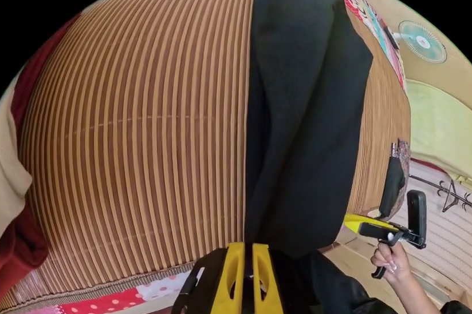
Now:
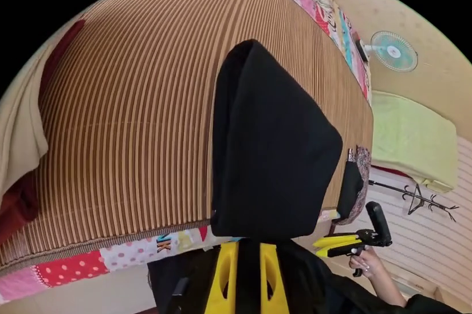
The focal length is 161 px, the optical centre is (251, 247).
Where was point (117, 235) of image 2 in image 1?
[157, 269]
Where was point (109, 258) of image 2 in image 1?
[148, 293]
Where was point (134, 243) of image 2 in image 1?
[179, 276]
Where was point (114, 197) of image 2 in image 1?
[148, 228]
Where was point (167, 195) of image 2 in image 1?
[214, 218]
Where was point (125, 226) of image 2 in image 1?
[165, 259]
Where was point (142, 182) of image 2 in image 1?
[182, 206]
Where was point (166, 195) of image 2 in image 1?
[213, 219]
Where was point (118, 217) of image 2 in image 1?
[155, 249]
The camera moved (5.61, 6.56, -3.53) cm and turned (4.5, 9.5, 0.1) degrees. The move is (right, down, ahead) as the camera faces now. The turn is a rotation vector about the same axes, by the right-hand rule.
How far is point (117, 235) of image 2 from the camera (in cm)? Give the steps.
Match in image 1: (157, 269)
Lens distortion: too large to triangulate
Depth by eye ≈ 20.8 cm
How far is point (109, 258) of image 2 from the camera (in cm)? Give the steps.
Match in image 1: (148, 293)
Lens distortion: too large to triangulate
Depth by eye ≈ 21.2 cm
